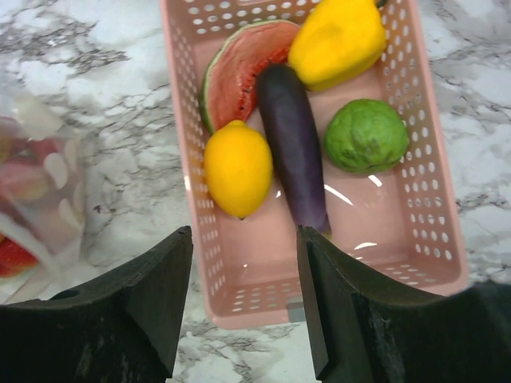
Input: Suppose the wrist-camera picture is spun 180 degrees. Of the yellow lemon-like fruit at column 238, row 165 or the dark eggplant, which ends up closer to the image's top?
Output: the yellow lemon-like fruit
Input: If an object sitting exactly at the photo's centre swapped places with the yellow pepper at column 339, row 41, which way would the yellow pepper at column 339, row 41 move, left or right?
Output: left
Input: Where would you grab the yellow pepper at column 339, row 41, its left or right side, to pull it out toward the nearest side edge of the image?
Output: right
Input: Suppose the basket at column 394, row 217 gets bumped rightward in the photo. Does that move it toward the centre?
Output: no
